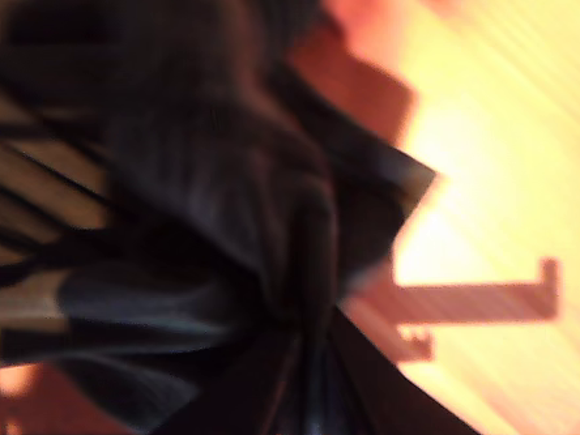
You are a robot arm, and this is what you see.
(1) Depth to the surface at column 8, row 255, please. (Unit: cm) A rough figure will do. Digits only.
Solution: 17
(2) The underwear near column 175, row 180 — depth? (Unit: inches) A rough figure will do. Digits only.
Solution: 6
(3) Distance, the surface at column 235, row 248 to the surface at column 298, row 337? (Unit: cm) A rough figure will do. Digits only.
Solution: 4
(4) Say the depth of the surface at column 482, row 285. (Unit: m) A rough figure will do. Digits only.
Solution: 0.18
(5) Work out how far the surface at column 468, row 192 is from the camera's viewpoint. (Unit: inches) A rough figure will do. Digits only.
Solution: 7
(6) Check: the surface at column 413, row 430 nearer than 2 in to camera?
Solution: no
